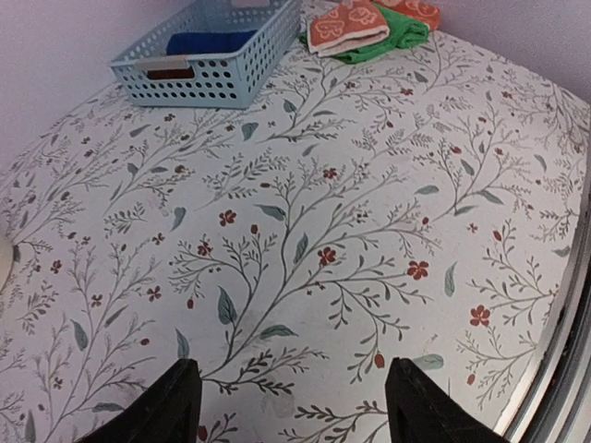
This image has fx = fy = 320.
distance the point at column 353, row 233 to the point at column 184, row 17 (millimetres)	494
distance from camera to the point at column 184, row 17 (millimetres)	468
closer to camera (the point at column 353, row 233 vs the point at column 428, row 373)	point at column 428, row 373
the point at column 448, row 202 depth estimate (millimetres)	264
the point at column 548, row 140 compared to the point at column 562, row 249, nearer	point at column 562, row 249
the point at column 412, row 154 distance to camera (millimetres)	302
direct distance the point at column 548, row 140–the point at column 448, row 202 (millimetres)	206
